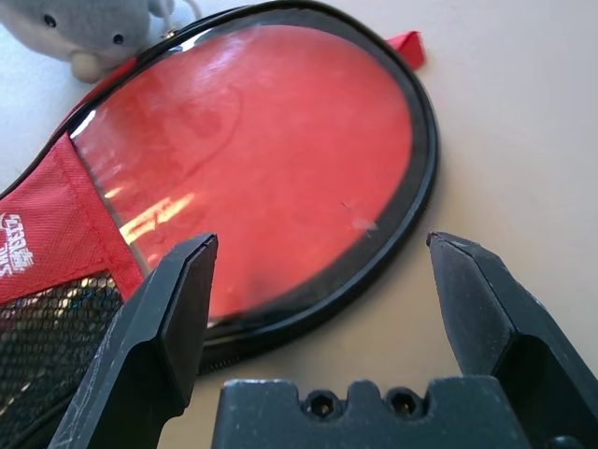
Estimate how far from the lens the spot at pixel (91, 72) is. Measure in mm.
198 mm.

The spot at pixel (266, 206) is how far from the camera (mm)?
154 mm.

How much distance lies between the spot at pixel (283, 356) and the spot at pixel (91, 72), point to point (mm)?
180 mm.

Does the spot at pixel (283, 356) appear closer to the camera than the spot at pixel (161, 194) in this picture?
Yes.

Camera distance of the spot at pixel (193, 72) (mm)?
196 mm.

Is the spot at pixel (334, 267) in excess of 100 mm from the lens?
Yes.

How far from the camera would you say the spot at pixel (119, 74) is (mm)?
201 mm.

